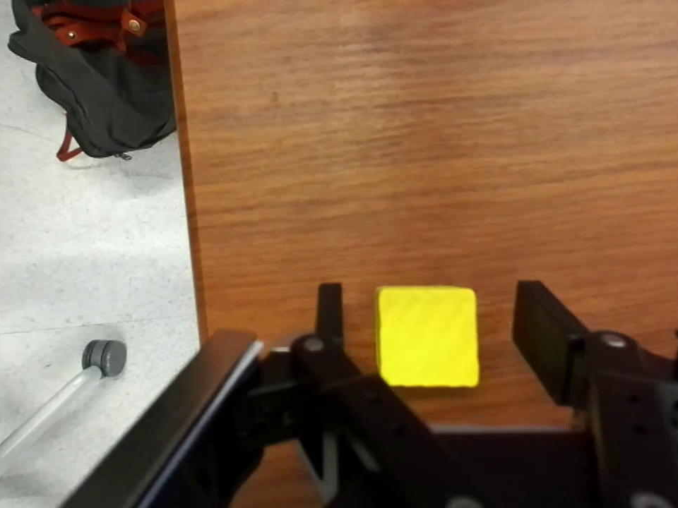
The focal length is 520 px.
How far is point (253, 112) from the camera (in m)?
0.195
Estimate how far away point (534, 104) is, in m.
0.191
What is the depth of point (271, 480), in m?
0.192
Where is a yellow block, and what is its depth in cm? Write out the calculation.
Location: (425, 325)
Opposite edges: (377, 336), (477, 336)
Apparent span = 477 - 377 = 100 px
True span ≈ 3.0 cm
Distance from the camera = focal length × true span / apparent span = 520 × 3.0 / 100 = 15.6 cm
